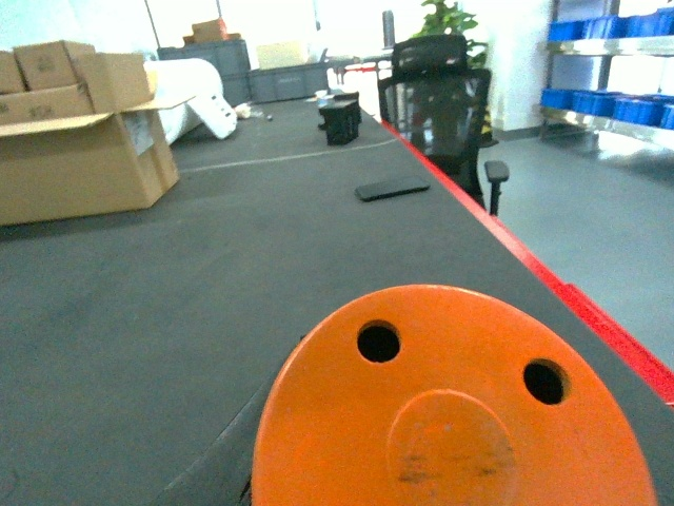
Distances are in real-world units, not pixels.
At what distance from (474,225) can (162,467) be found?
0.658m

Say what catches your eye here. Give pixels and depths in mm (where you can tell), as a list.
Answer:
- shelf crates (611,105)
- orange cap (453,405): 77 mm

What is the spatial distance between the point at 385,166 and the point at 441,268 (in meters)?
0.614

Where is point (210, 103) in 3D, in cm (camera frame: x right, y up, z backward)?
(-59.6, 70.7, -187.4)

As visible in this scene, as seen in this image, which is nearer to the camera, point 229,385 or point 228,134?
point 229,385

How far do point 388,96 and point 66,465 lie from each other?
1856 mm

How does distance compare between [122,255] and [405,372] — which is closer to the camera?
[405,372]

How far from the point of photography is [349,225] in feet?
2.921

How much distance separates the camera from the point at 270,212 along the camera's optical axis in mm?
1006

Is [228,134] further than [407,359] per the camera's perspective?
Yes

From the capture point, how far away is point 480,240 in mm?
763

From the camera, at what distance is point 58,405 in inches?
19.81

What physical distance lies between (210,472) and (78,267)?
3.067ft

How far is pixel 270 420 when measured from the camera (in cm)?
7.3

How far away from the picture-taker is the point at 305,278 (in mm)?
708

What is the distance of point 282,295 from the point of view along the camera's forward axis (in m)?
0.671

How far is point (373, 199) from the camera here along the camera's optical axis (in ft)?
3.283

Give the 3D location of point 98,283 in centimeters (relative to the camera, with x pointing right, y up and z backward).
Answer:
(-45.4, -3.8, -77.9)
